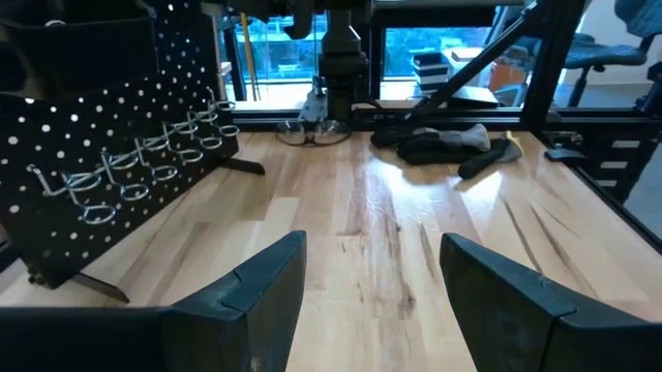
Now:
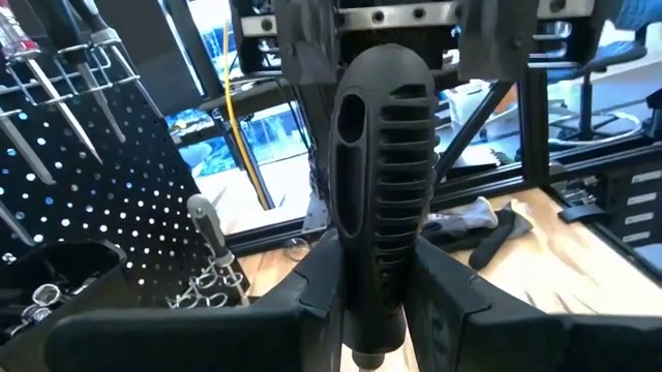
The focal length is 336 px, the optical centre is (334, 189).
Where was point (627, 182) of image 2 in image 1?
[608, 145]
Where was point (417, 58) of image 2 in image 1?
moved
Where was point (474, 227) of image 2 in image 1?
[468, 145]
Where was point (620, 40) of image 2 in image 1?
[626, 45]
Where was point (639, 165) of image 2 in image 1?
[623, 133]
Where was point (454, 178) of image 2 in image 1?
[454, 107]
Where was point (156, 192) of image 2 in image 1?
[171, 7]
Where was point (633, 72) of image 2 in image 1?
[622, 86]
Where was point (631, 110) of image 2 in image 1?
hidden
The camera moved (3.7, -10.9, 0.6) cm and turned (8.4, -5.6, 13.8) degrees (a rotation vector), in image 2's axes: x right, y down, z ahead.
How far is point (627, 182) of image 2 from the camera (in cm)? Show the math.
Match in image 1: (608, 145)
Lens distortion: small
Without the rotation = (608, 145) rotated by (-8.4, 5.6, -13.8) degrees = (645, 120)
Parallax in y = 120 - 182 = -62 px
Pixels from centre = 120 - 189 = -69 px
Depth = (focal length * move down - pixels from centre * move ahead) / parallax = (336 * (-10.9) - (-69) * 0.6) / (-62) = (-3662.4 - (-41.4)) / (-62) = -3621 / (-62) = 58.4 cm
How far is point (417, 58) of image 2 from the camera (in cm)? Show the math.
Match in image 1: it moved, so can't triangulate
Depth by eye ~ 7.2 cm
